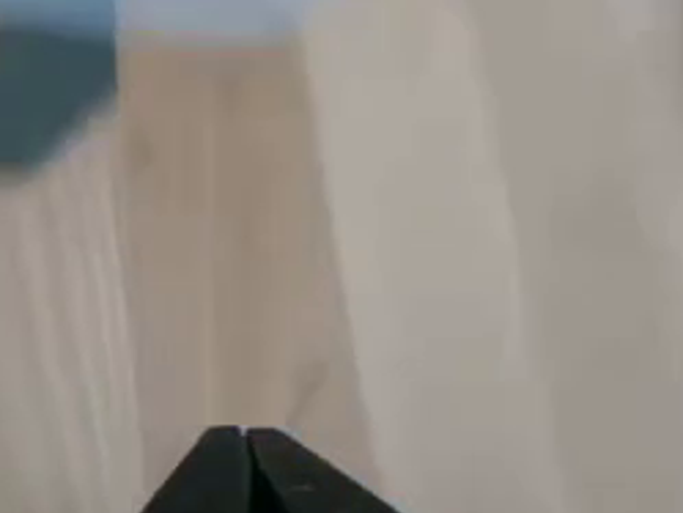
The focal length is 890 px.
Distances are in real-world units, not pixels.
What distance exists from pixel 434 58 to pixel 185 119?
0.229 feet

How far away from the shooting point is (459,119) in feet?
0.741

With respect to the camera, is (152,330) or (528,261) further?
(528,261)

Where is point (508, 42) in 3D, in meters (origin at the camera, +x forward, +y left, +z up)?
(0.242, -0.040, 0.054)

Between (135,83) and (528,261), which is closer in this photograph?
(135,83)

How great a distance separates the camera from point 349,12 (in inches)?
8.71

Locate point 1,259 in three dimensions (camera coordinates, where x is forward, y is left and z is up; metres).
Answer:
(0.161, 0.065, 0.000)

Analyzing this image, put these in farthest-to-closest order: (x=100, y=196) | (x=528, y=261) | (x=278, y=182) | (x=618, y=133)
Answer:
(x=618, y=133) → (x=528, y=261) → (x=278, y=182) → (x=100, y=196)

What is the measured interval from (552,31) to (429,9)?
0.037 m

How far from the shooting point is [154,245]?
0.580 ft

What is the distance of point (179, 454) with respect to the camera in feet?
0.541

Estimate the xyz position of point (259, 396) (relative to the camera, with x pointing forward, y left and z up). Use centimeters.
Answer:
(17.7, 1.7, -2.8)

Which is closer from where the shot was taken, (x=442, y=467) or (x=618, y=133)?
(x=442, y=467)

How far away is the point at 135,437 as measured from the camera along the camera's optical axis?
162mm

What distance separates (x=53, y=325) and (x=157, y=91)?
0.188 feet

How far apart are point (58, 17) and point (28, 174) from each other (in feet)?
0.122

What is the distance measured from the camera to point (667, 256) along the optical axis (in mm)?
242

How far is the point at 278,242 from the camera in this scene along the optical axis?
0.190 m

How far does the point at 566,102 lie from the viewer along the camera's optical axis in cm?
24.4

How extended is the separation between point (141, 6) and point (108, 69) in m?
0.018

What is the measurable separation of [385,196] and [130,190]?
60mm

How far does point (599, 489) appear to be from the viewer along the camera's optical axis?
0.208 meters

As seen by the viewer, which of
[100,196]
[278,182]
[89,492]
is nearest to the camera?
[89,492]
